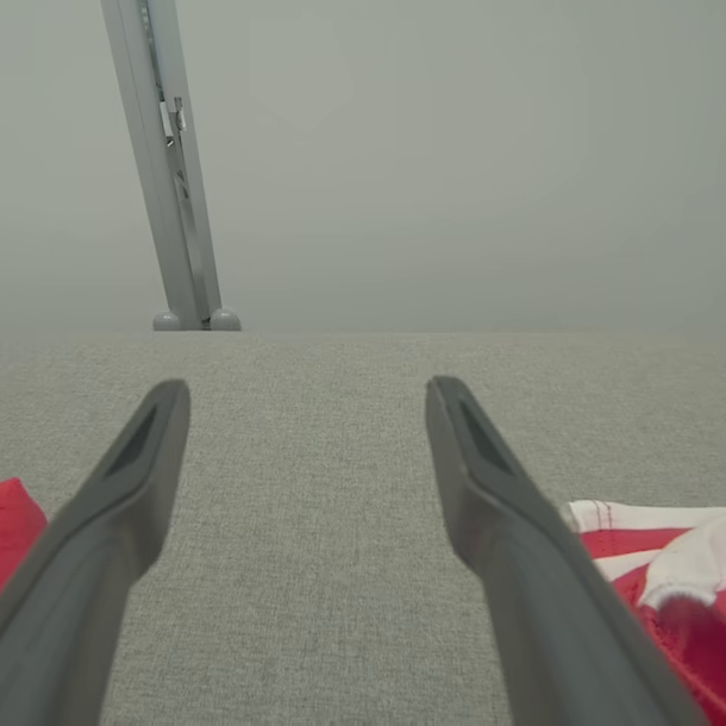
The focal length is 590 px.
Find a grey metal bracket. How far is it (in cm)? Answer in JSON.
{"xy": [139, 22], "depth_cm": 61.4}
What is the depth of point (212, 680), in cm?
21.0
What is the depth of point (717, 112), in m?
0.561
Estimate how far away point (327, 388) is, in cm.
37.5
